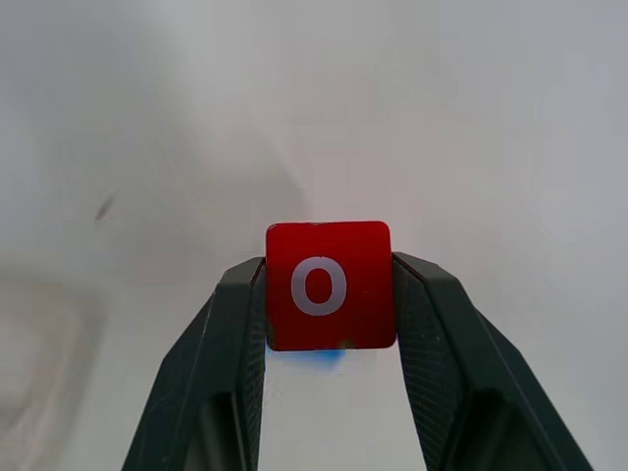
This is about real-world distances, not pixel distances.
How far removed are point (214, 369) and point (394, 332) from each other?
0.160 feet

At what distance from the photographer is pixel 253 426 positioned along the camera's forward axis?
0.229 ft

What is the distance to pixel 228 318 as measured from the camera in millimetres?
69

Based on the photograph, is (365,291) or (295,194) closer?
(365,291)

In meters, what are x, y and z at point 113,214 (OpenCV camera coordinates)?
(-0.080, -0.009, 0.157)

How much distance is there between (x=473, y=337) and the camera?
6.4 centimetres

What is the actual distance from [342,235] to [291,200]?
65 mm

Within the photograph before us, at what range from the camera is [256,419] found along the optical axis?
2.84 inches

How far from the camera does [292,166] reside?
16.3cm

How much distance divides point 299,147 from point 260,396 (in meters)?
0.111

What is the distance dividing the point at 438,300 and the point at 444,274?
0.011 meters

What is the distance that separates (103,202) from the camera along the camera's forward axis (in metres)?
0.158

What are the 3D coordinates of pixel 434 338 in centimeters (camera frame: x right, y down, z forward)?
(2.2, 1.8, 6.8)

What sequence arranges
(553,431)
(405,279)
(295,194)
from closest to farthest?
(553,431)
(405,279)
(295,194)

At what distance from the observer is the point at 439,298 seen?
0.071m

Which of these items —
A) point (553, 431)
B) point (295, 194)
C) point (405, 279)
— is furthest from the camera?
point (295, 194)

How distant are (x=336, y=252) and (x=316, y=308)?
0.57 inches

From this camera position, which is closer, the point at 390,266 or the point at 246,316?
the point at 246,316

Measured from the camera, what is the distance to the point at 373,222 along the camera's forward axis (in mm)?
99

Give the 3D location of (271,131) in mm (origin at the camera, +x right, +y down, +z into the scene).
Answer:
(-16, -45, 167)

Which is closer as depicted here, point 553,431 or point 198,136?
point 553,431

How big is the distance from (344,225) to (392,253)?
1.4 centimetres

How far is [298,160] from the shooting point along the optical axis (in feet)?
0.536
